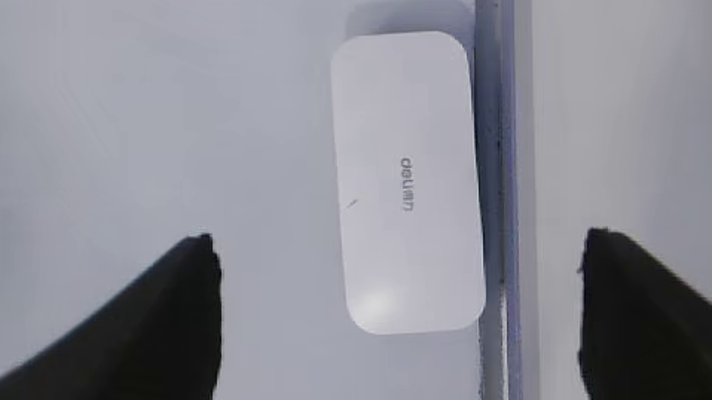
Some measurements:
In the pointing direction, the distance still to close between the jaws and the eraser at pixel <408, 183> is 7.0 inches.
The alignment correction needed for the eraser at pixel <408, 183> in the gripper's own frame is 0.3 inches right and 3.2 inches down.
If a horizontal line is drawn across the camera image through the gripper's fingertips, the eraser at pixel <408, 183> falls above it.
